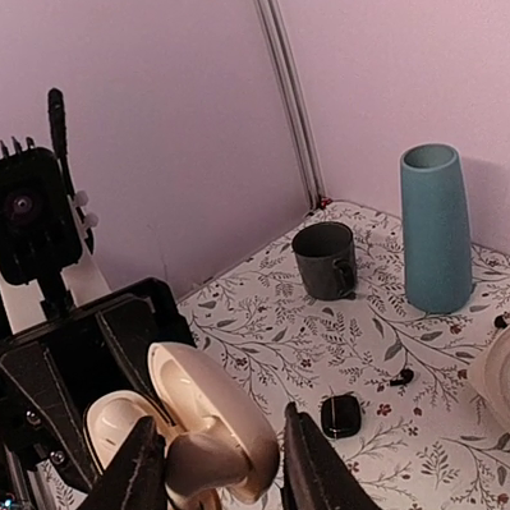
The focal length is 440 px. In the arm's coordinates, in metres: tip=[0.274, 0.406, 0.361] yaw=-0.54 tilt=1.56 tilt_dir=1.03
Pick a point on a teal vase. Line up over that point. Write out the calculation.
Teal vase: at (433, 192)
Where the gripper would land: (223, 432)
Error right in the image ≈ 0.203 m
Error up in the image ≈ 0.347 m
Image right, in the arm's axes = (cos(yaw), sin(yaw)) = (cos(-0.54), sin(-0.54)) = (0.858, -0.514)
Image up, in the arm's axes = (-sin(yaw), cos(yaw)) = (0.514, 0.858)
Move = error right × image right + error up × image up = 0.203 × (0.858, -0.514) + 0.347 × (0.514, 0.858) = (0.353, 0.193) m
Target = tip + move = (0.274, 0.406) + (0.353, 0.193) = (0.627, 0.599) m
Length of the move = √(0.353² + 0.193²) = 0.402 m
Lined up to begin with (within 0.02 m)? 0.402 ≥ 0.02, so no
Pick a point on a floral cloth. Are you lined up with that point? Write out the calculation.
Floral cloth: at (430, 454)
Where the gripper would land: (223, 432)
Error right in the image ≈ 0.117 m
Error up in the image ≈ 0.155 m, ignoring height (the point only appears below the landing spot because of the viewpoint)
Image right, in the arm's axes = (cos(yaw), sin(yaw)) = (cos(-0.54), sin(-0.54)) = (0.858, -0.514)
Image up, in the arm's axes = (-sin(yaw), cos(yaw)) = (0.514, 0.858)
Move = error right × image right + error up × image up = 0.117 × (0.858, -0.514) + 0.155 × (0.514, 0.858) = (0.180, 0.073) m
Target = tip + move = (0.274, 0.406) + (0.180, 0.073) = (0.454, 0.479) m
Length of the move = √(0.180² + 0.073²) = 0.194 m
Lined up (within 0.02 m)? 0.194 ≥ 0.02, so no
